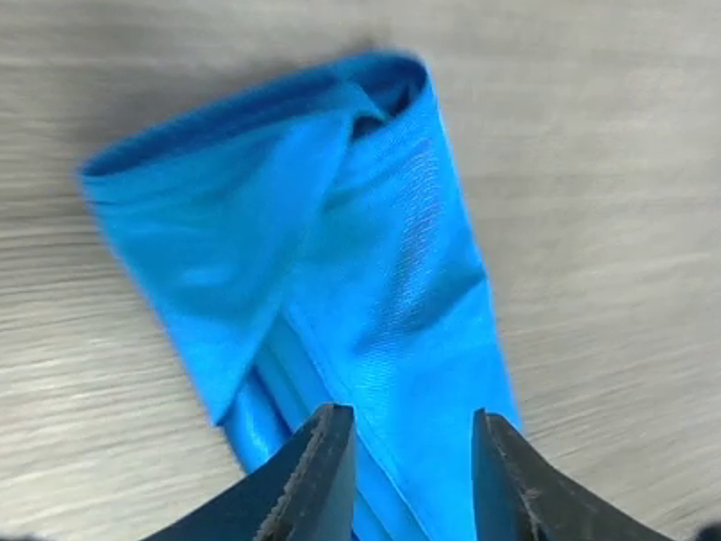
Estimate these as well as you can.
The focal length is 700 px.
- closest between the spot at (129, 340) and the spot at (689, 238): the spot at (129, 340)
- foreground pick, the spot at (223, 420) vs the spot at (314, 450): the spot at (314, 450)
- camera-to-spot at (687, 197) distance: 27.1 cm
